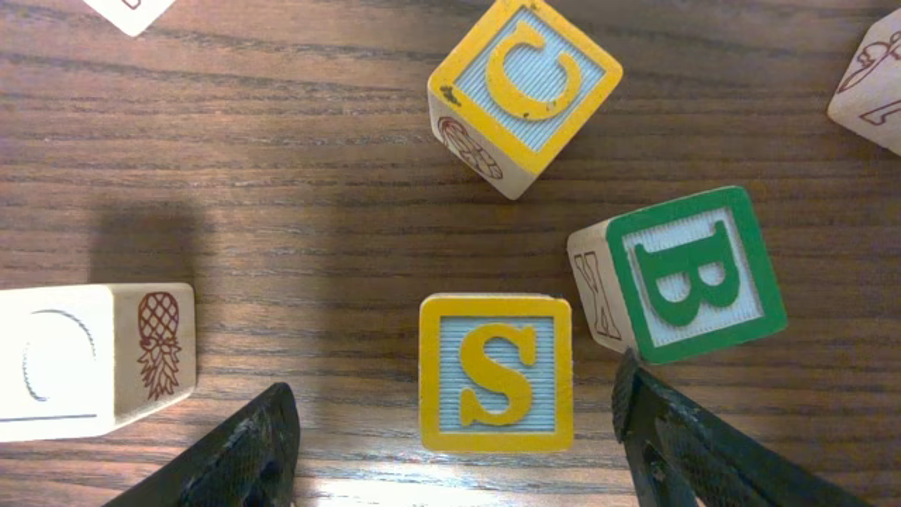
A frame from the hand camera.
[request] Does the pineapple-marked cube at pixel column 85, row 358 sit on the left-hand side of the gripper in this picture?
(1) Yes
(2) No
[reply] 1
